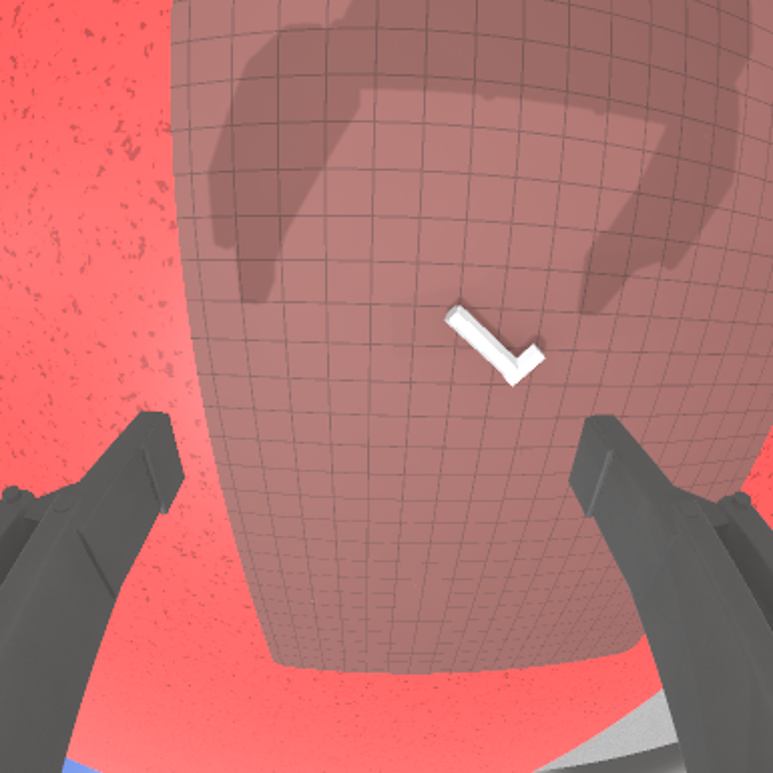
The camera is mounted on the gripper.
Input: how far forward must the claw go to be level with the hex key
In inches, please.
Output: about 1.9 inches
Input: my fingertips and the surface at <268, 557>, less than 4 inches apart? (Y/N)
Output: N
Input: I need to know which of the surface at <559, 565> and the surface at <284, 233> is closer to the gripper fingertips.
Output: the surface at <284, 233>
